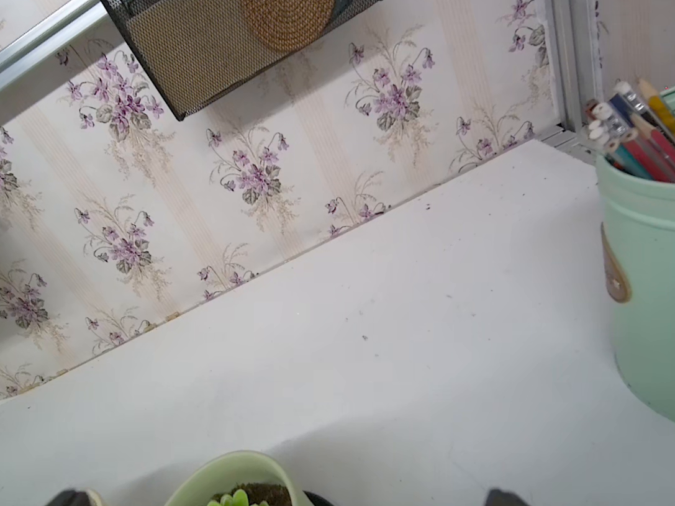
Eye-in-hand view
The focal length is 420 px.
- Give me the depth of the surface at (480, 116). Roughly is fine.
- Somewhere near 0.64 meters.
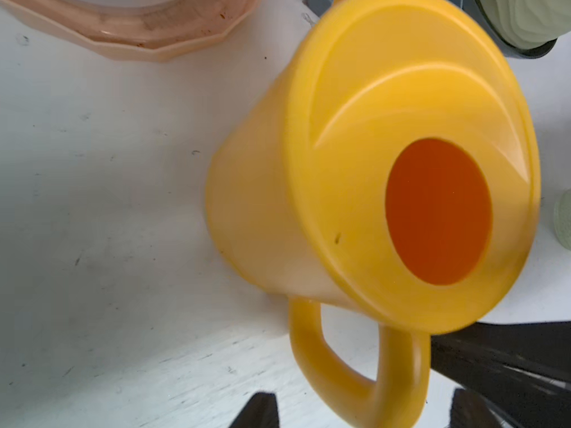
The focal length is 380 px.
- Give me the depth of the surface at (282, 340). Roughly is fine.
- Somewhere near 0.21 meters.
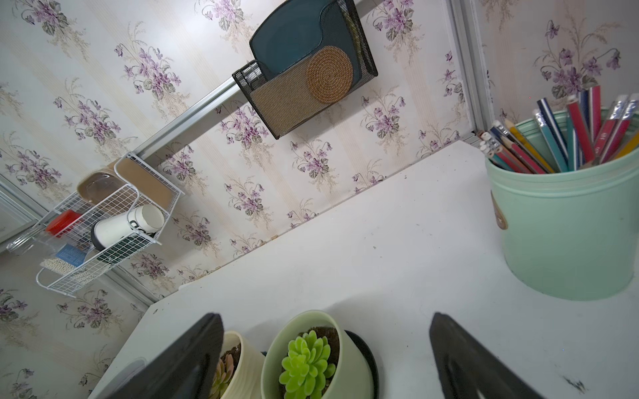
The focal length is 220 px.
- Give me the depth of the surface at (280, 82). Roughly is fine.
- Somewhere near 0.46 meters.
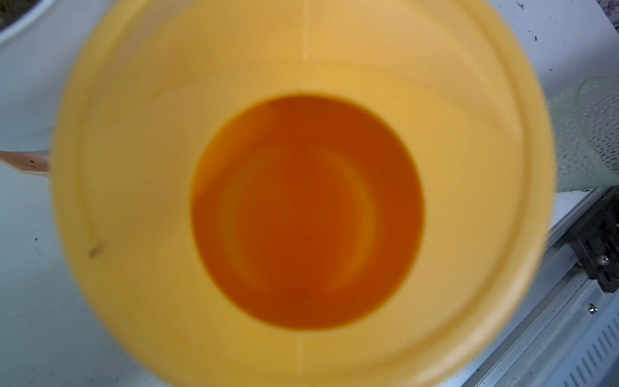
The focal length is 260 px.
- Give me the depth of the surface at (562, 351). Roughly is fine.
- Somewhere near 0.26 meters.
